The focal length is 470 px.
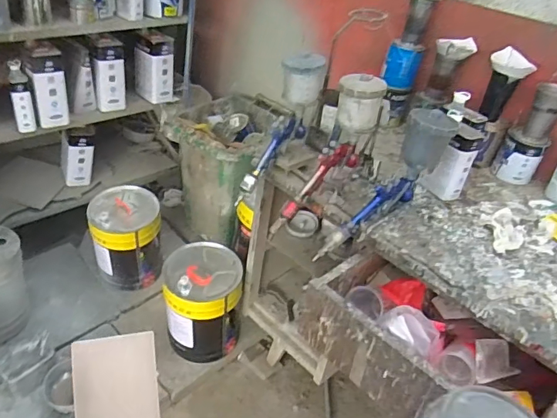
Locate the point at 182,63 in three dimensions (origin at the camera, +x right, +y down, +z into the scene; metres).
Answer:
(-0.412, -0.625, 1.989)

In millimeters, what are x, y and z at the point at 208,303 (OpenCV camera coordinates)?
(-224, 299, 1475)

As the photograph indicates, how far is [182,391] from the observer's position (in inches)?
63.71

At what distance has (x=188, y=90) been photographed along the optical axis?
2.049 metres

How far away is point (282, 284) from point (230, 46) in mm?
1197

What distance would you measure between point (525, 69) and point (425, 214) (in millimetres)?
498

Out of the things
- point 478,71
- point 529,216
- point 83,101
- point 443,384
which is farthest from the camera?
point 83,101

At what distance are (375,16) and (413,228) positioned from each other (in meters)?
0.524

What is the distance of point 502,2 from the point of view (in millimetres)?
1345

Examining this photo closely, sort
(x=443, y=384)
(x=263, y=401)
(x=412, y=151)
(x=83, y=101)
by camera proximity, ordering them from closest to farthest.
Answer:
(x=443, y=384) < (x=412, y=151) < (x=263, y=401) < (x=83, y=101)

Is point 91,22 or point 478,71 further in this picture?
point 91,22

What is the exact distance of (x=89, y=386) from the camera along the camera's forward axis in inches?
15.24

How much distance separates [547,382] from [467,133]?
57.7 cm

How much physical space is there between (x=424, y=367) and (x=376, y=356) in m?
0.096

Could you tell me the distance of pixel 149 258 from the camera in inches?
72.55

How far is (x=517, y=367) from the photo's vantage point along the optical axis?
3.497ft

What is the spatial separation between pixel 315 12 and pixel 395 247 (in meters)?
1.007

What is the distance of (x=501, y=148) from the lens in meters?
1.412

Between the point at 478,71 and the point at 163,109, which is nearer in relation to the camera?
the point at 478,71

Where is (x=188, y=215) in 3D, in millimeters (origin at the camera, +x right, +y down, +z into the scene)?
(-394, 27, 2025)

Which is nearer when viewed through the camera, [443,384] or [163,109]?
[443,384]

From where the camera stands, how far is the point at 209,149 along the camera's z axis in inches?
67.53

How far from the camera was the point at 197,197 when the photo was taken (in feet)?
6.388
